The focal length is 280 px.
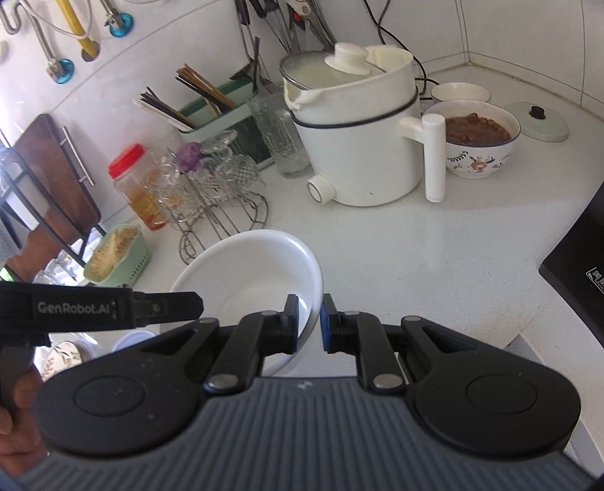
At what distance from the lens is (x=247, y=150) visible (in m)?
0.50

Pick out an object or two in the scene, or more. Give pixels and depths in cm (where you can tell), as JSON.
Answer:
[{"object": "white electric pot", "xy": [359, 151], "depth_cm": 30.5}, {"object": "bowl", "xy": [249, 280], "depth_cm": 19.8}, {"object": "lid", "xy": [536, 121]}, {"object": "black cooktop", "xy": [577, 272]}]

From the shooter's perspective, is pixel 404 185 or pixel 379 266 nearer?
pixel 379 266

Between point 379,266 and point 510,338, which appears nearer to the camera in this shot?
point 510,338

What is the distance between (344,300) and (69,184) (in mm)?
583

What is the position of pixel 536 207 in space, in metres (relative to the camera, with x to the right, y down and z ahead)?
(0.304, -0.032, 0.276)

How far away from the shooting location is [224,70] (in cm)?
48.3

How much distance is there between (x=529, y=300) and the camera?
211 millimetres

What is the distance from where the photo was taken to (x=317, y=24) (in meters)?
0.40

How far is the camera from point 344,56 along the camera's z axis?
0.918ft

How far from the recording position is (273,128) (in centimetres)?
41.1

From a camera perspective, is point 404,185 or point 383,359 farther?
point 404,185

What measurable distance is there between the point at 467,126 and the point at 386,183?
0.592 feet

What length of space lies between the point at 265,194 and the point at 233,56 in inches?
11.77

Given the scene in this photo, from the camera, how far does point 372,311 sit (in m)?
0.27

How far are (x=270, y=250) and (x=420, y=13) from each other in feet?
2.47

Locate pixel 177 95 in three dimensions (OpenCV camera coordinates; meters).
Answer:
(-0.261, -0.279, 0.479)

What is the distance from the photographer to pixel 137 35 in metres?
0.37
